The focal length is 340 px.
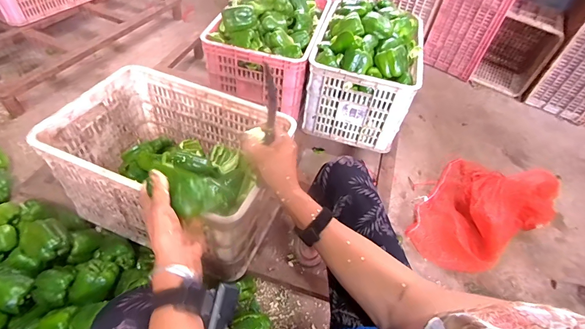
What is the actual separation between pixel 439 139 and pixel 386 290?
987mm

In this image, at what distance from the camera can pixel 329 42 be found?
1052 millimetres

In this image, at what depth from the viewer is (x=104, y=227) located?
91.0 cm

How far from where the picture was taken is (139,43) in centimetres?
170.7

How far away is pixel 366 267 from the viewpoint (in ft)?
1.562

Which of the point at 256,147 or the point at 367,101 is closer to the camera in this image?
the point at 256,147

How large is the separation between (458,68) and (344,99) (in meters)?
0.697

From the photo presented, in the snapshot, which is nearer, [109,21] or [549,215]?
[549,215]

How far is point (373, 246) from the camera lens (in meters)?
0.493

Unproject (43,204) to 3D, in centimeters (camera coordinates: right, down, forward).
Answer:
(-72.4, 11.6, 98.0)

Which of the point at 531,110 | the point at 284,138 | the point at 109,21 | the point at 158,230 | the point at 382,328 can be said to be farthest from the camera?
the point at 109,21

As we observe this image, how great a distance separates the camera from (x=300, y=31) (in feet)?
3.517

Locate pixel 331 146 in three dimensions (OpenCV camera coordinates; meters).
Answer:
(0.150, -0.068, 1.306)

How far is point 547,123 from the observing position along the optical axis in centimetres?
126.5

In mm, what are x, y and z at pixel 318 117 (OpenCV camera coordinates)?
(89, -158, 1134)

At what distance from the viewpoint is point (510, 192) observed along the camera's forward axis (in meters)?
1.008

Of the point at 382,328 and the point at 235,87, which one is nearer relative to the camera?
the point at 382,328

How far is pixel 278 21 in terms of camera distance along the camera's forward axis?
1.031m

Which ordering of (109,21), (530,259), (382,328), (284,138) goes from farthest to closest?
(109,21) → (530,259) → (284,138) → (382,328)

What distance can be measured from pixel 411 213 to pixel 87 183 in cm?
94.4

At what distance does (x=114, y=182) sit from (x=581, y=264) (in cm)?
129.4

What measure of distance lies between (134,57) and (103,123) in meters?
0.899

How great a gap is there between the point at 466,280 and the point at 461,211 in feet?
0.731
